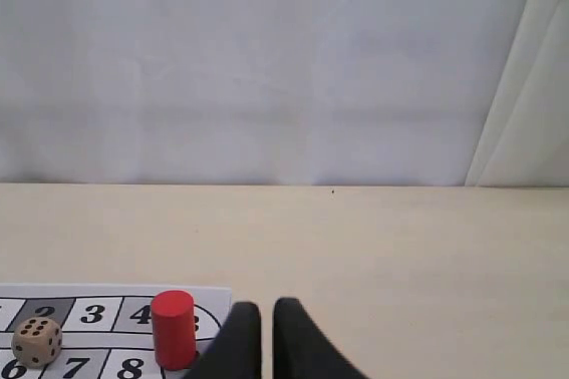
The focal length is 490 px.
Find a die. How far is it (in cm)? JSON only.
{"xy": [37, 340], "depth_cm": 39.0}
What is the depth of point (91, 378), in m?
0.393
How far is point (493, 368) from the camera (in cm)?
41.4
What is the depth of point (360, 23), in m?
0.635
